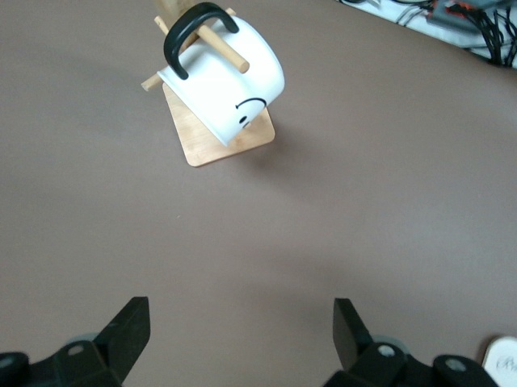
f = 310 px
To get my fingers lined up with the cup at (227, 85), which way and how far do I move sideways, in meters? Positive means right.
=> -0.019
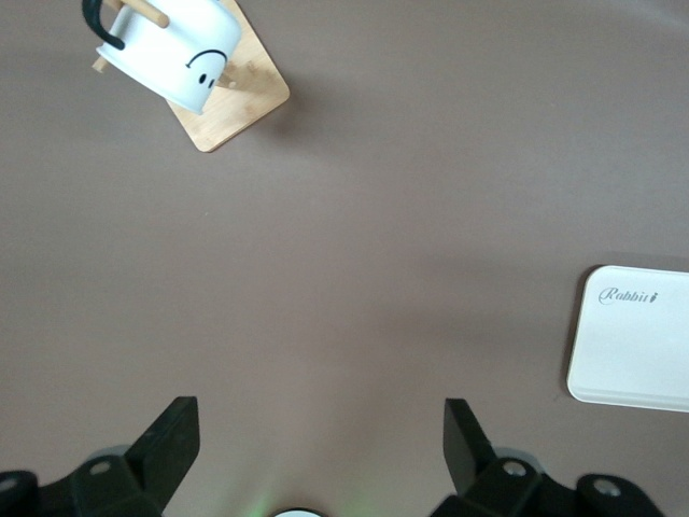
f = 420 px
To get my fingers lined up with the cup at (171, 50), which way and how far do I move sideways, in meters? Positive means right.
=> -0.131
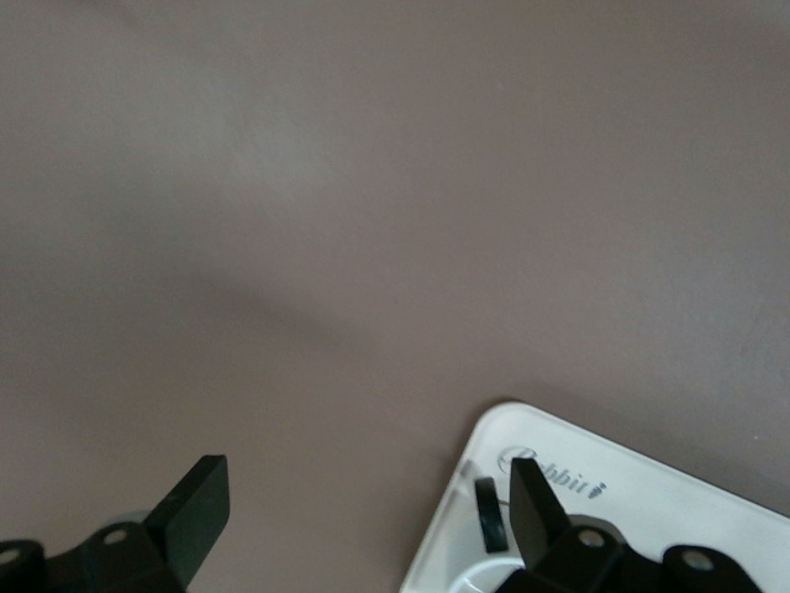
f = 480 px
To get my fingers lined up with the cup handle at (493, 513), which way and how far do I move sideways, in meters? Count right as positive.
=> +0.075
